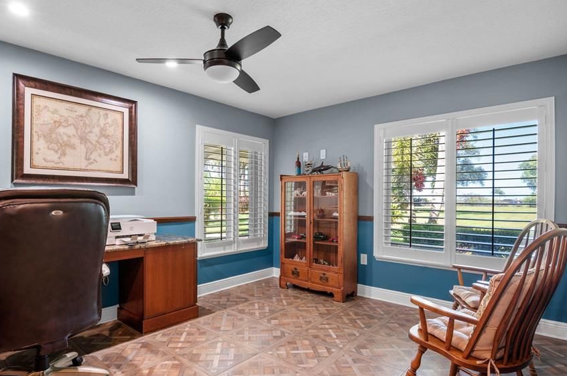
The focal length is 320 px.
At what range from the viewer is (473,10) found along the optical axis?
233 cm

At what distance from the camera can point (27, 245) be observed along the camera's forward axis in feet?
5.00

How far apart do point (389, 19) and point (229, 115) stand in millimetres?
2581

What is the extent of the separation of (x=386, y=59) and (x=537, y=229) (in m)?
1.95

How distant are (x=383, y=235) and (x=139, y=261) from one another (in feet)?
9.15

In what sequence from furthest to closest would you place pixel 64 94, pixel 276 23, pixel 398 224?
1. pixel 398 224
2. pixel 64 94
3. pixel 276 23

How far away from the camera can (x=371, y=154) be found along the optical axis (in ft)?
13.7

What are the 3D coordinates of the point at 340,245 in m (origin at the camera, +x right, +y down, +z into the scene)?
(0.67, 0.70, 3.95)

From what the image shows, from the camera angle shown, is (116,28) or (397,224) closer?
(116,28)

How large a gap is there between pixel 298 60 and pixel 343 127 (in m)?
1.58

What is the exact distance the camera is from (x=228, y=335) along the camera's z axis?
2.81 metres

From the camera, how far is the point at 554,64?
10.3 ft

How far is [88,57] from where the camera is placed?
2905 millimetres

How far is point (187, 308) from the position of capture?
124 inches

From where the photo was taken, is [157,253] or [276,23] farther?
[157,253]

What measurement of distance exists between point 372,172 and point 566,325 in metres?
2.27

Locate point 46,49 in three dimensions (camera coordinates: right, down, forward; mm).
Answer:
(-2066, -1210, 2700)

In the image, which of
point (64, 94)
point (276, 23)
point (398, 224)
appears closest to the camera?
point (276, 23)

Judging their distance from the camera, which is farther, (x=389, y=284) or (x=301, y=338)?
(x=389, y=284)

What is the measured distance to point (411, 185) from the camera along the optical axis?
12.5 feet

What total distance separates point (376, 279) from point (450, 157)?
166cm

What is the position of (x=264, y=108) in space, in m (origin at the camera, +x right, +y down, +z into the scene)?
(-0.29, -1.16, 4.69)

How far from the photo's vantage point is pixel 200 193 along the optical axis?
4002 mm
